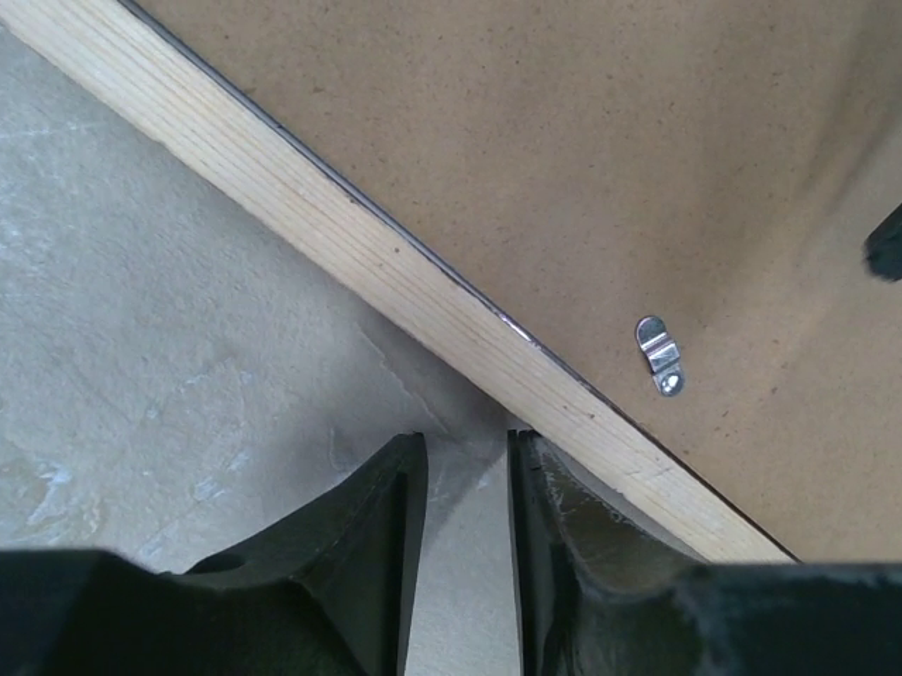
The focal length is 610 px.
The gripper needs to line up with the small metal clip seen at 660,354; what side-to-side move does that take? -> right: 49 millimeters
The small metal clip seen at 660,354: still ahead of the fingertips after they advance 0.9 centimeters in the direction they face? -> yes
